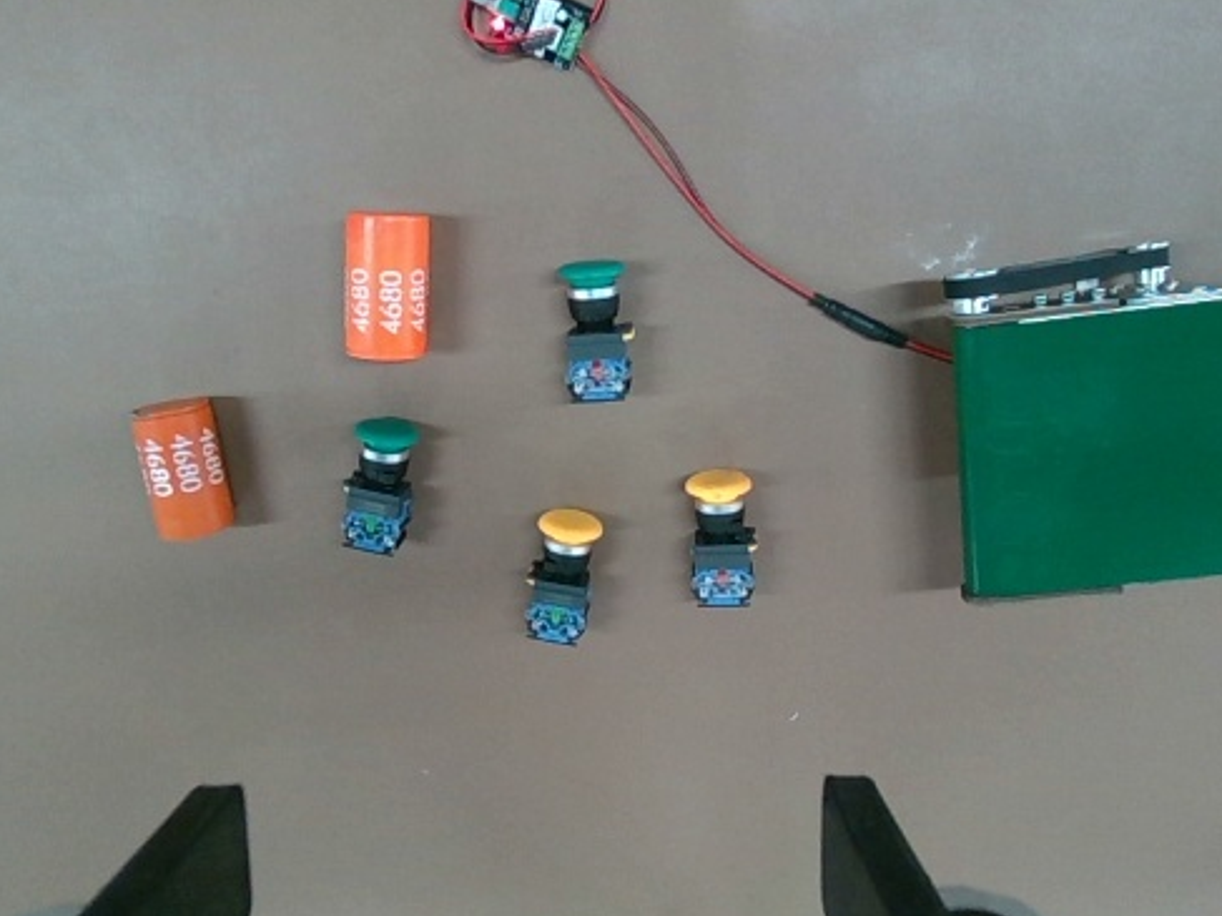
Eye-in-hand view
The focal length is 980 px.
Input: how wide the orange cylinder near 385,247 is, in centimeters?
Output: 4.6 cm
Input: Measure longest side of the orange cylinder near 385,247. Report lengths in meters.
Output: 0.080 m
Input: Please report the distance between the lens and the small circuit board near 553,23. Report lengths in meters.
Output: 0.527 m
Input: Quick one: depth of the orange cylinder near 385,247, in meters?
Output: 0.535 m
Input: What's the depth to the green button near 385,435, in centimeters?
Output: 57.4 cm
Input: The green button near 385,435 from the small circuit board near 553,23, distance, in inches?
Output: 9.9 in
